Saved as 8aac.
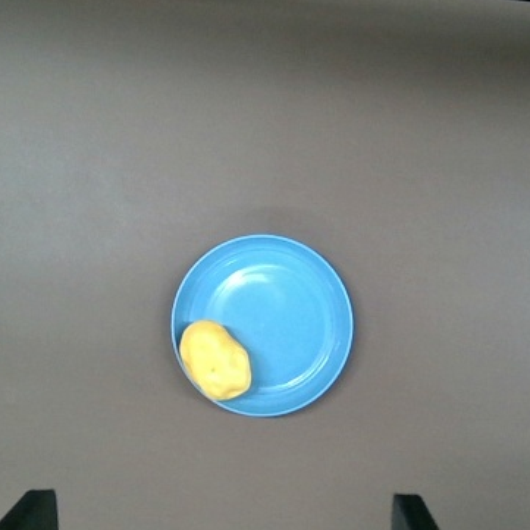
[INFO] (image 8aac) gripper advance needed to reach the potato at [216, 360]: 426 mm
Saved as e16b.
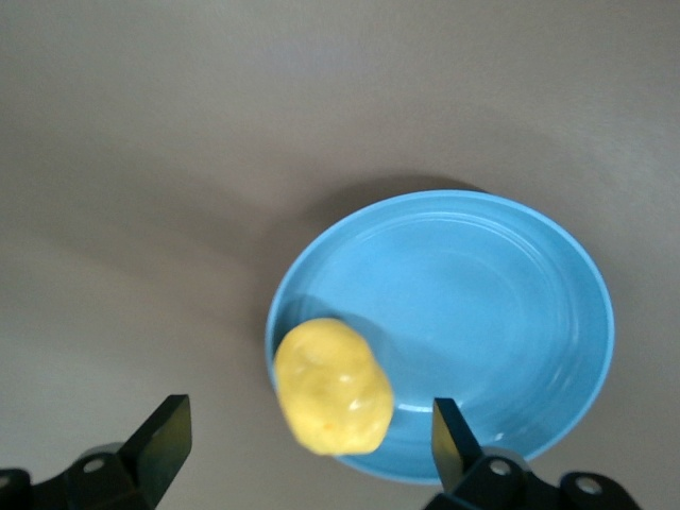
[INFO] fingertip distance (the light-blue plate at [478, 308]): 128 mm
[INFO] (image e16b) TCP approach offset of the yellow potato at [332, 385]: 51 mm
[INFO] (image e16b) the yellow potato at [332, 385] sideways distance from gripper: 6 mm to the right
